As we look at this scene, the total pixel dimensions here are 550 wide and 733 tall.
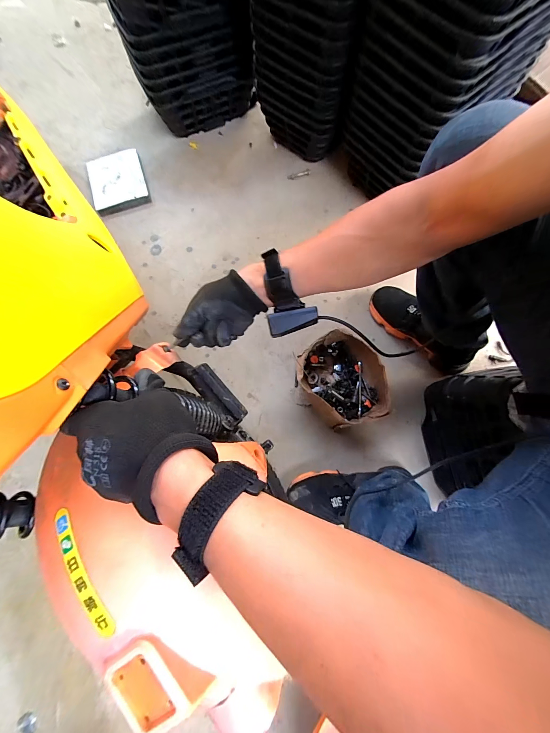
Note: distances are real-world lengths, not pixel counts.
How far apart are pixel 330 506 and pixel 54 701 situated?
0.662 m

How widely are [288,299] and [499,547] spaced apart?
31.0 centimetres

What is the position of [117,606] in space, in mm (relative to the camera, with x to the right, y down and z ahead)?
(-124, 190, 218)

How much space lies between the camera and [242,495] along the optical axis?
169 millimetres

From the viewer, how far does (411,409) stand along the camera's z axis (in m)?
0.651

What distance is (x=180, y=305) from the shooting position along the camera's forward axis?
0.731 m

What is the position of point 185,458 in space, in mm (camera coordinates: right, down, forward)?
(-59, 61, 182)

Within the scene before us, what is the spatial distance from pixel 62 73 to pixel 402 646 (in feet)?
5.393

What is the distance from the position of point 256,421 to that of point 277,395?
0.080 meters

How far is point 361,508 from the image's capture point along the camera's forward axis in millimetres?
372

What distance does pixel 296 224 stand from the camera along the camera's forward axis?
0.792 metres

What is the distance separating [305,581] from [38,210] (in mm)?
714

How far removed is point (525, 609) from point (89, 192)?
3.960 ft

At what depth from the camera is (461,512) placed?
224 mm

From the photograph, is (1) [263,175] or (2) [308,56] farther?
(1) [263,175]

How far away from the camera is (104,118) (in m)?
0.904

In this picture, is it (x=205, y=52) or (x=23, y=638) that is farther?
(x=205, y=52)

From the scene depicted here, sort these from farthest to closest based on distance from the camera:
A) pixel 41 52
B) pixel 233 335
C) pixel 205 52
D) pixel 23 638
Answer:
1. pixel 41 52
2. pixel 205 52
3. pixel 23 638
4. pixel 233 335

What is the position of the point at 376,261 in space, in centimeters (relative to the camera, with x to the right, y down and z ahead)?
(11.8, -12.2, 32.1)

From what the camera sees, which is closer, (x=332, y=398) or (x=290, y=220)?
(x=332, y=398)

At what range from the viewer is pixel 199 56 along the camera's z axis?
69.2 cm

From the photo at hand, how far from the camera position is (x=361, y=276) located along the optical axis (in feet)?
1.110

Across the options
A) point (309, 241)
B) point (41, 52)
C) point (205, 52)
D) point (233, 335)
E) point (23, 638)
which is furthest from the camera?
point (41, 52)
